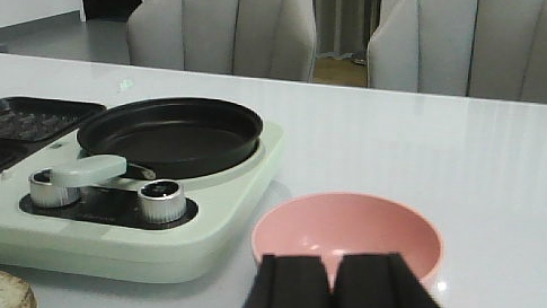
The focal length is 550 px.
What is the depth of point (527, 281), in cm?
43.8
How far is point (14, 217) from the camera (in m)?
0.398
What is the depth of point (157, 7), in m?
1.353
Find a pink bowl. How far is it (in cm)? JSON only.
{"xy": [347, 232], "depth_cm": 43.6}
